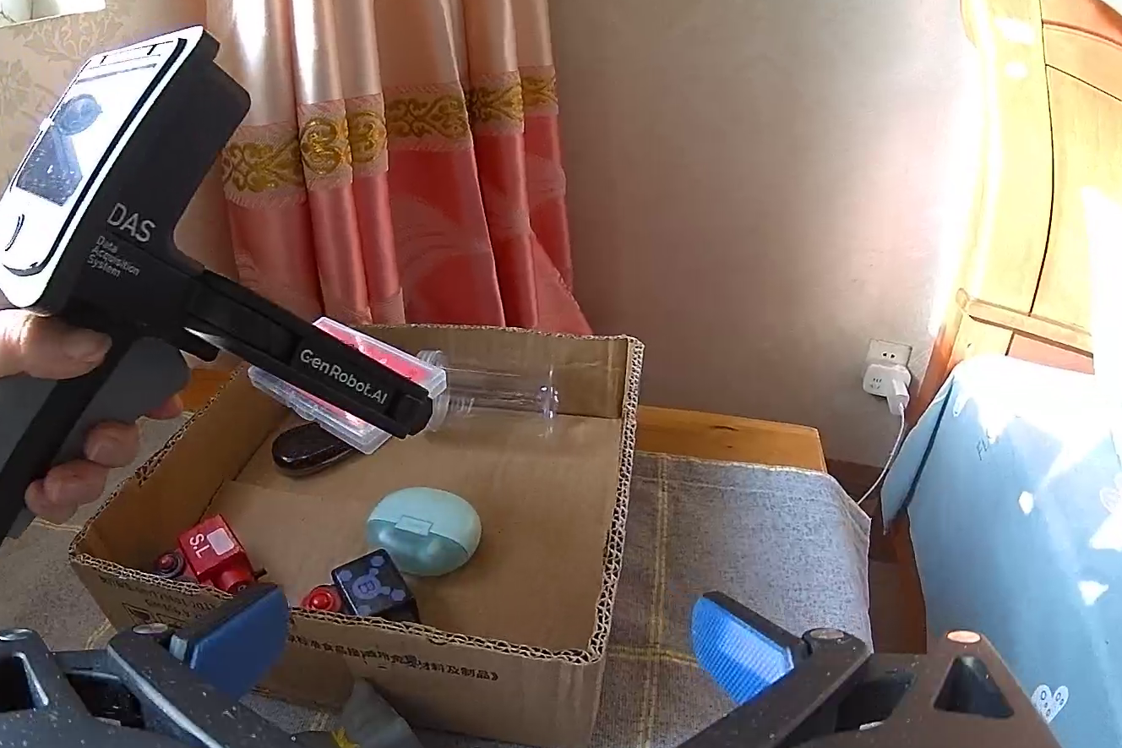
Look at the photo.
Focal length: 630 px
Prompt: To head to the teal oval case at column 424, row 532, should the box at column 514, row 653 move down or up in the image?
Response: up

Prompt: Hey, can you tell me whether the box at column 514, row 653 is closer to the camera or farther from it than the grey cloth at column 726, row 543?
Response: closer

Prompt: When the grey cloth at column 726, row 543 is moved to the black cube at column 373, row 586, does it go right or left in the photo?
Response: left

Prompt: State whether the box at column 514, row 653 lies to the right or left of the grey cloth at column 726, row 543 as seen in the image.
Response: left

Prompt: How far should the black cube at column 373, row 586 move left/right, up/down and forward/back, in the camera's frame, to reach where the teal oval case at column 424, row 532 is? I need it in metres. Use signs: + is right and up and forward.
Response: (0.021, 0.023, 0.026)

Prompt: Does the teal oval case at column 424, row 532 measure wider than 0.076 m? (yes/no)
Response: No.

